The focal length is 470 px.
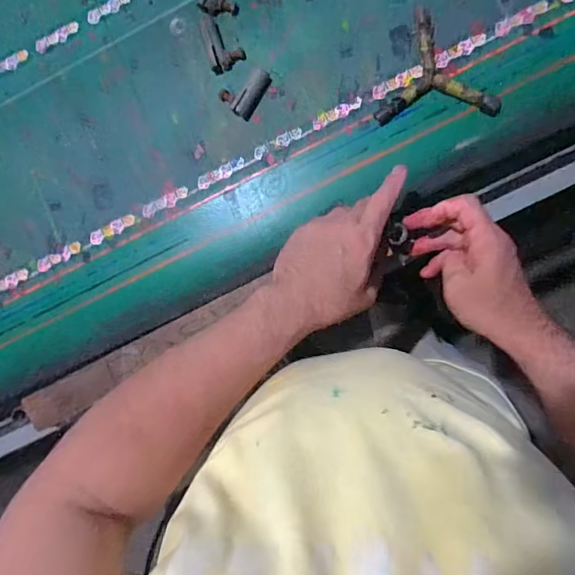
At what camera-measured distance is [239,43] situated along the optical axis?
0.545 m

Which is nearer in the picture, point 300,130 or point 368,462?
point 368,462

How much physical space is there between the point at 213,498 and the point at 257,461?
0.037 metres

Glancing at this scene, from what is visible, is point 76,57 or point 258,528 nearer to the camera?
point 258,528

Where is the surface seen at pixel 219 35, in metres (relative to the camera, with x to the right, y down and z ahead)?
(-0.081, -0.302, 0.545)

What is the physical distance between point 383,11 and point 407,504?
0.515 m

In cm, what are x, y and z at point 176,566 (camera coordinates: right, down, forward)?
(-5.7, 14.4, 25.4)

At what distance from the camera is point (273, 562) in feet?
0.814

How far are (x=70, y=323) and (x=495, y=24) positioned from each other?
2.047ft

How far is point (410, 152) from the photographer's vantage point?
1.745ft

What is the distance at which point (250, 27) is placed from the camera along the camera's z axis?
0.545 metres

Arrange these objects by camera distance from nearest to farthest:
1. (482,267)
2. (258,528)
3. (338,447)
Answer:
(258,528) < (338,447) < (482,267)

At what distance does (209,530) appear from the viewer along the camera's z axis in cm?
27.6

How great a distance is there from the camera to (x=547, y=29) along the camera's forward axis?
50.9 centimetres

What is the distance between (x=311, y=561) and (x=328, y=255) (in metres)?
0.253

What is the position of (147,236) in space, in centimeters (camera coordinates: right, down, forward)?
(-17.3, -6.4, 58.0)

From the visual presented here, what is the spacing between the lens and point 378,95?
533mm

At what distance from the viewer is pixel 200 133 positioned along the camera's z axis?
56.1cm

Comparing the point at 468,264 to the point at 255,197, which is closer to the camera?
the point at 468,264

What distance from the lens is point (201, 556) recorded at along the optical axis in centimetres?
25.7

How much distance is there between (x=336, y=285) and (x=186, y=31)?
372 millimetres

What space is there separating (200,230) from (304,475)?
0.352 metres

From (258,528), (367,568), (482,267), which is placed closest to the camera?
(367,568)
